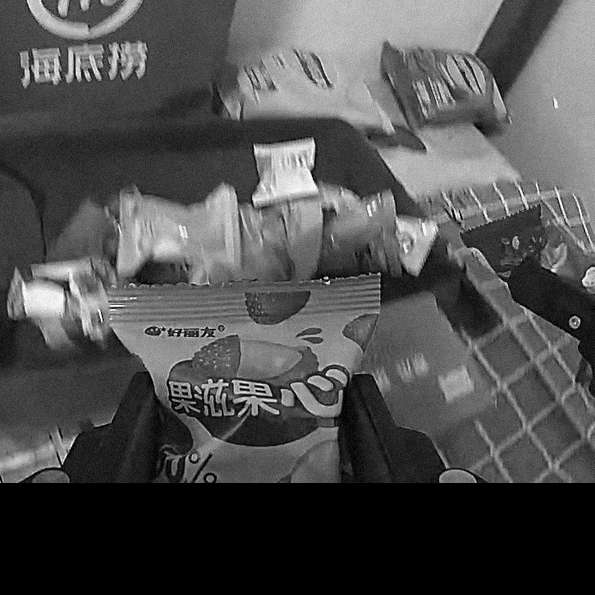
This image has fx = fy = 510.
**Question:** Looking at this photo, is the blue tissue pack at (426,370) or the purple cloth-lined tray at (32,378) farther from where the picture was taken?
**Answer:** the blue tissue pack

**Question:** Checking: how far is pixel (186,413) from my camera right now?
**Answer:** 4.0 inches

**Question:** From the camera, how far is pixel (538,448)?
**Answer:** 12.7 inches

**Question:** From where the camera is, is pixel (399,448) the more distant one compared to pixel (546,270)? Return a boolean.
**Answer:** false

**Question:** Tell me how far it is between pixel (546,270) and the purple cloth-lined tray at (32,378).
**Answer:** 9.5 inches

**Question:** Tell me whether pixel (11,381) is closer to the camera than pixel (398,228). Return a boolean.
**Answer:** true

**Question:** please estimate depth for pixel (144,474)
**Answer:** 3.5 inches

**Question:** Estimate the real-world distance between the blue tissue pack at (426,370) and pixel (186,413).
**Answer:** 7.8 inches

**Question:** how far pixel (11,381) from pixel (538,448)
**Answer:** 13.8 inches

